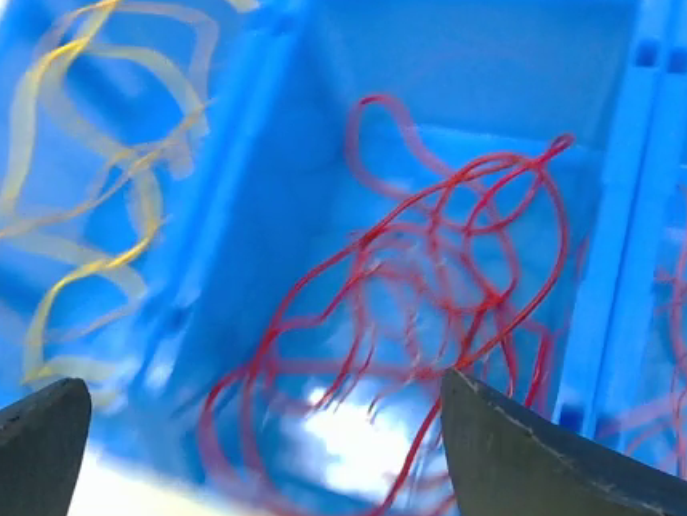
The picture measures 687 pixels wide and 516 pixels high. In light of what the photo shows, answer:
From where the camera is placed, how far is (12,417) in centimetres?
10.6

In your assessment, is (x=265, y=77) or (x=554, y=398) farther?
(x=265, y=77)

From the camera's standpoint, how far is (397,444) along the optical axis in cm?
30.8

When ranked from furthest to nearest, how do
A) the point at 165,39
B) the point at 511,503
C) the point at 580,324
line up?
the point at 165,39 > the point at 580,324 > the point at 511,503

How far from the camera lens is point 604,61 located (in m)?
0.28

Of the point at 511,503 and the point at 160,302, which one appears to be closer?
the point at 511,503

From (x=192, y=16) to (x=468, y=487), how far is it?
0.27 meters

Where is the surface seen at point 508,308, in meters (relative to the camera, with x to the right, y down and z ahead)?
(0.081, 0.026, 0.321)

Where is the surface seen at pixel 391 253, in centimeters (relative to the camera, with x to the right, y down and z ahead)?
(2.5, -0.2, 34.4)

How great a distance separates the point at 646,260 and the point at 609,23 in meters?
0.10

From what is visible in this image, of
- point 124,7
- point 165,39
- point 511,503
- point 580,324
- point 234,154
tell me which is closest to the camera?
point 511,503

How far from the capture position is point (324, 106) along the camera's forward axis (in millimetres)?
324

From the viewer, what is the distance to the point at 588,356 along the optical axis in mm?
208

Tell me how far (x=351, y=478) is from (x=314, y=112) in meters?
0.18

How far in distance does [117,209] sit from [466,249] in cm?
20.7

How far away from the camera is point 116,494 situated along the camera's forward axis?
1.077ft

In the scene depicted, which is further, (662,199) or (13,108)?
(13,108)

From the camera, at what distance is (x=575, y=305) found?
0.707 feet

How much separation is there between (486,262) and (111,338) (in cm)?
21.2

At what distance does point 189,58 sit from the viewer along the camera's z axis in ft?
1.13

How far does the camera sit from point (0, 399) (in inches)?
11.75

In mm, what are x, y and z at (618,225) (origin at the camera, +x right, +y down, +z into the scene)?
(91, -10, 221)

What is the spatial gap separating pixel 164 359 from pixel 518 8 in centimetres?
19.9
